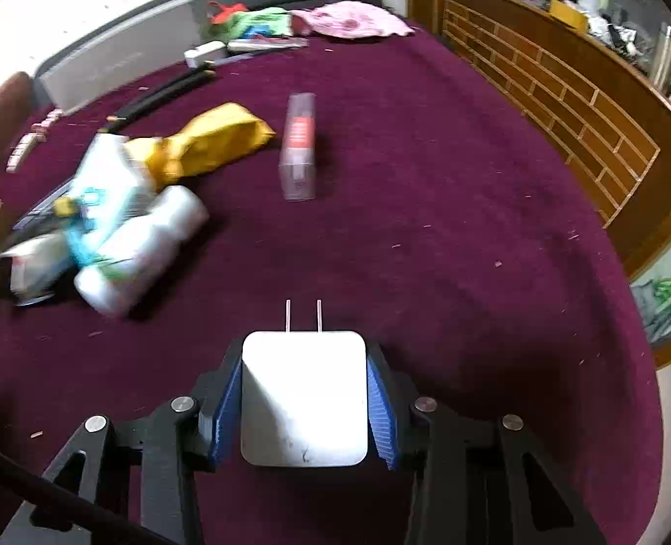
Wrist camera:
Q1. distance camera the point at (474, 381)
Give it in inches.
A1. 4.9

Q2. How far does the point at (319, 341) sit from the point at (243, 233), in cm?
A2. 9.3

